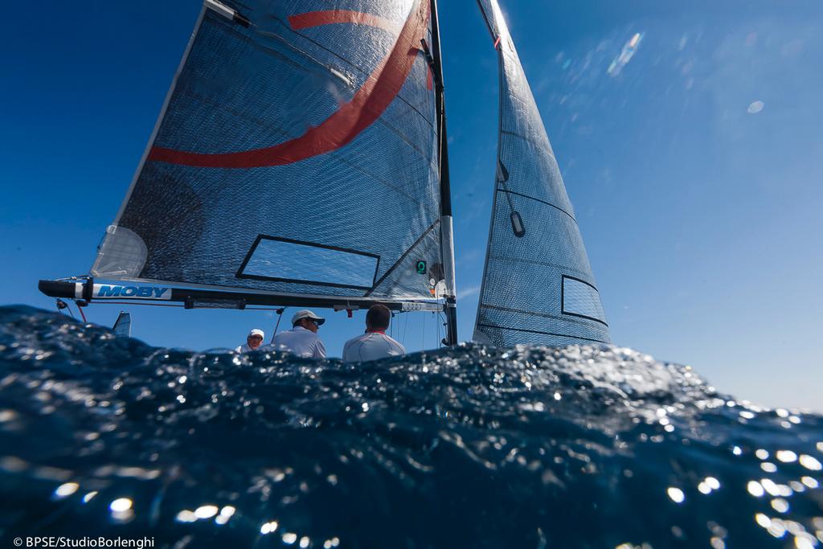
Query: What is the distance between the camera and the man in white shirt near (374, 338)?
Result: It's 2.8 m away.
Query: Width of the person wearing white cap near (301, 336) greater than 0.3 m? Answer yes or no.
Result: yes
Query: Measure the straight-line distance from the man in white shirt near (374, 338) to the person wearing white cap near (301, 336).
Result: Roughly 0.7 m.
